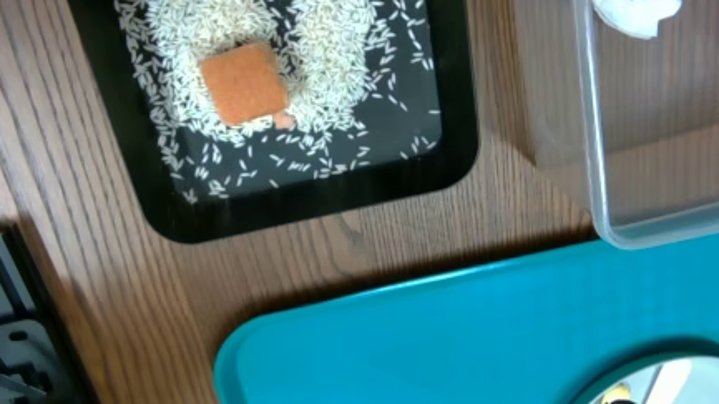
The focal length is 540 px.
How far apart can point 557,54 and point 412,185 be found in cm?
10.6

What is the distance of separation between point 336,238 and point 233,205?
0.069 meters

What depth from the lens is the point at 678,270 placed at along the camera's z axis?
387 mm

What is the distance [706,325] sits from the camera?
40.6cm

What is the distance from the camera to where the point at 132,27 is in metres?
0.289

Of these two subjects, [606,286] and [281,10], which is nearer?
[281,10]

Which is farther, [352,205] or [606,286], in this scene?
[606,286]

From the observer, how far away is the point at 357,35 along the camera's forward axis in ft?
1.006

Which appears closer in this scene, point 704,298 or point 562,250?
point 562,250

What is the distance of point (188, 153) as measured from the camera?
315mm

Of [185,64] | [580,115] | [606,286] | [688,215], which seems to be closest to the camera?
[580,115]

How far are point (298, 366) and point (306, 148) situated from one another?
155 millimetres

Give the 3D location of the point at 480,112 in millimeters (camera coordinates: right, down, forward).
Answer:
(74, -54, 335)

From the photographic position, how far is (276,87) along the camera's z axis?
0.938 ft

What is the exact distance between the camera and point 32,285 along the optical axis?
1.042 ft

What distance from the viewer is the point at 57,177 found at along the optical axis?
313 mm

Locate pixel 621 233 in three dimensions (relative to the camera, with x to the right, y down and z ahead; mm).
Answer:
(127, 16, 265)

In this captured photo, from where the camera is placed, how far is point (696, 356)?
15.56 inches

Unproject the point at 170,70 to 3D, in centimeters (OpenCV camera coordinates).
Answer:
(-10.5, -7.2, 29.8)

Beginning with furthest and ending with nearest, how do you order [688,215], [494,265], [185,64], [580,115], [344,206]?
[494,265], [344,206], [185,64], [688,215], [580,115]

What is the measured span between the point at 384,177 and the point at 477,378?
17.4 cm

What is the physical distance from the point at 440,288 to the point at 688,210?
0.501 feet

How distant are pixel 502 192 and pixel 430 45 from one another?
105 millimetres
